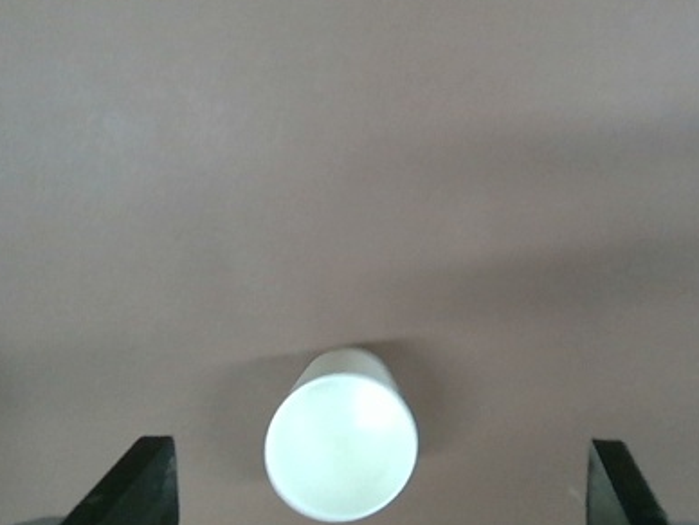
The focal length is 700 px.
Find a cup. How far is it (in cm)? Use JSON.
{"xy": [341, 446], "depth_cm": 34.9}
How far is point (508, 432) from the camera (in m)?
0.446
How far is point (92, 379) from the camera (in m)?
0.416
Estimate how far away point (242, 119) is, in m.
0.409
